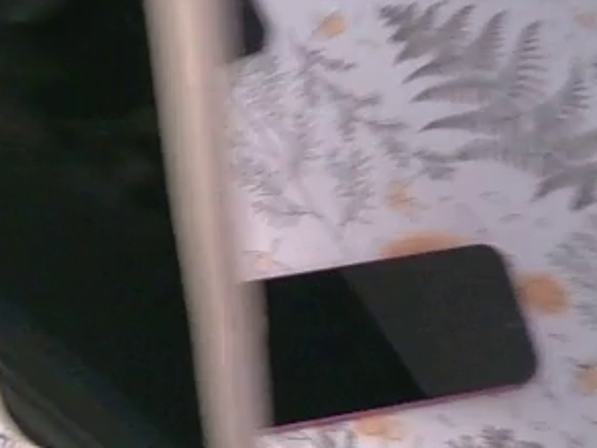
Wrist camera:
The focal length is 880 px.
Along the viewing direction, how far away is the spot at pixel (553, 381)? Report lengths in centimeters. Its depth is about 40.0 cm.
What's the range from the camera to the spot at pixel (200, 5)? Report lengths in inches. Around 5.2 in.
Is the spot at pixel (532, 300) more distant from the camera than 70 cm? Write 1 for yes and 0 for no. 0
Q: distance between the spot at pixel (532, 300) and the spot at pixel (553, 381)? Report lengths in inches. Somewhere around 1.6 in.
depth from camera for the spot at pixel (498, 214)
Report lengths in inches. Approximately 17.3 in.
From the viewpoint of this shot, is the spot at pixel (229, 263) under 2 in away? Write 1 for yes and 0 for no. 0
